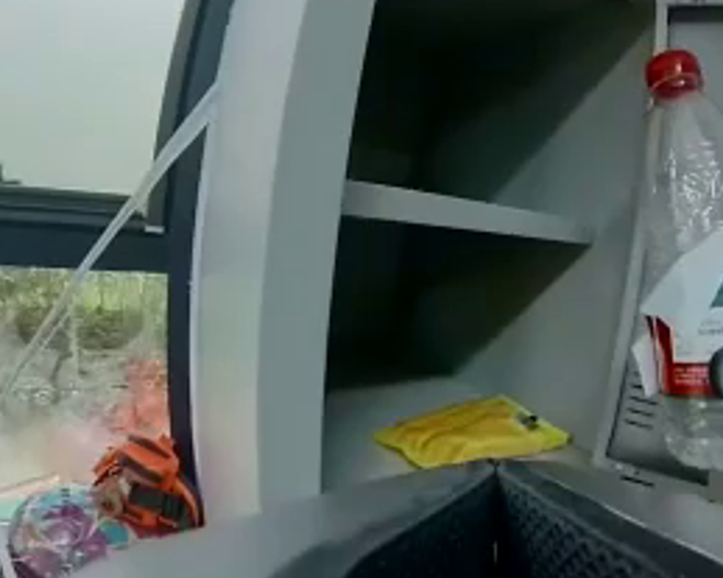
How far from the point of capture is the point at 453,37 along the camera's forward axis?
499 millimetres

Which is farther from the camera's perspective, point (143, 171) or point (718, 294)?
point (143, 171)

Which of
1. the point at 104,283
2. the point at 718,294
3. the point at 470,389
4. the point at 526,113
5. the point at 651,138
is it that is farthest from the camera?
the point at 104,283

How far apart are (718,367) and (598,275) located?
0.219 meters

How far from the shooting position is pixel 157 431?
90.1 cm

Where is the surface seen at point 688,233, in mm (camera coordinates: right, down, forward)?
(154, -26, 161)

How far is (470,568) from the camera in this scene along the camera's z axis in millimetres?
88

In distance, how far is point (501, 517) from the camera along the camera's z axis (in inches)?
3.71

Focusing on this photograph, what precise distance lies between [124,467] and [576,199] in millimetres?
793

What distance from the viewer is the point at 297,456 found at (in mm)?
198

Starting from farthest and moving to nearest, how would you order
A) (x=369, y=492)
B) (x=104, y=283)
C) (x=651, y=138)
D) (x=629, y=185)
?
(x=104, y=283)
(x=629, y=185)
(x=651, y=138)
(x=369, y=492)

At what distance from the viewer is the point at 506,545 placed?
0.092 m

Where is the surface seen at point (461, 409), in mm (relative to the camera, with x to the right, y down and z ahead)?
(93, 118, 394)

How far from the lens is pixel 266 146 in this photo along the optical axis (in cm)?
18.5

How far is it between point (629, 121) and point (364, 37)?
27.3cm

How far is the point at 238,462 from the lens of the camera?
0.773 feet

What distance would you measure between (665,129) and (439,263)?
15.83 inches

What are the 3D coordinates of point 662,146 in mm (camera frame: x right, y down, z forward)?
(156, -77, 178)

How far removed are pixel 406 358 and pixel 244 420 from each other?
0.416m

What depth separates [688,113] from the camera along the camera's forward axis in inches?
6.56

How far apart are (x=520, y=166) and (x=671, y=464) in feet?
1.121

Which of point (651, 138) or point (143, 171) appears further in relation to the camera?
point (143, 171)
